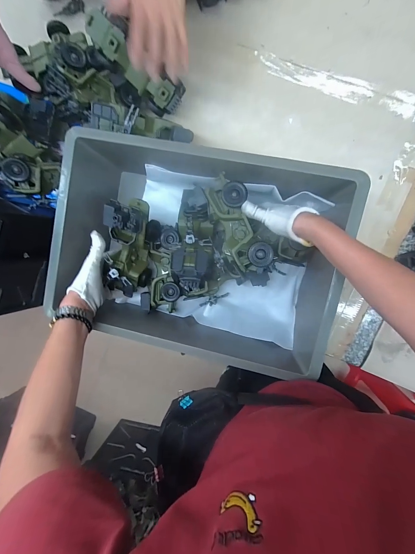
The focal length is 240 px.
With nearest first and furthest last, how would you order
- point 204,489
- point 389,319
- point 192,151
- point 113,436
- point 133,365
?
point 204,489 → point 389,319 → point 192,151 → point 113,436 → point 133,365

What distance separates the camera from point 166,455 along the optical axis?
39.3 cm

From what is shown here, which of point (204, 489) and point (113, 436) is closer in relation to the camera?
point (204, 489)

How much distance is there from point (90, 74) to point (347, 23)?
556 mm

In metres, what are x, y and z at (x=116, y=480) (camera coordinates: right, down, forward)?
(-0.420, 0.942, 1.120)

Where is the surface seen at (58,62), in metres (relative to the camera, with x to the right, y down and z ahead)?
(-0.281, -0.405, 0.448)

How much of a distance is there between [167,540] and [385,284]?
0.324m

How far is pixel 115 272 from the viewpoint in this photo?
0.466 metres

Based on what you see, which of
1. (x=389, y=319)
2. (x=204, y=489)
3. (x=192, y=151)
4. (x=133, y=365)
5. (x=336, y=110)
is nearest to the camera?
(x=204, y=489)

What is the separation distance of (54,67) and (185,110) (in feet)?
0.858

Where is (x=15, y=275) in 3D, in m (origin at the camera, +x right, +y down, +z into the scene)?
(-0.747, -0.005, 0.931)

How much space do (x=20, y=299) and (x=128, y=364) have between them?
0.772 m

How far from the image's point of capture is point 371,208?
1.735 ft

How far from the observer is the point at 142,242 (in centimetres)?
46.0

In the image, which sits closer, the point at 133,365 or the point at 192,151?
the point at 192,151

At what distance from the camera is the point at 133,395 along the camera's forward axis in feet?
5.005

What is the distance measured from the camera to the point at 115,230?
46.8 cm

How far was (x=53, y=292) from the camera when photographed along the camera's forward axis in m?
0.462

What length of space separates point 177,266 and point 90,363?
4.297 feet

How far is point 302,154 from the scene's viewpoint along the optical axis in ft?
1.782

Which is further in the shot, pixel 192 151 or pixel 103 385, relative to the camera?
pixel 103 385

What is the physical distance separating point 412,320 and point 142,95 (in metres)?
0.617

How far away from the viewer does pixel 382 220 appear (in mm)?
528
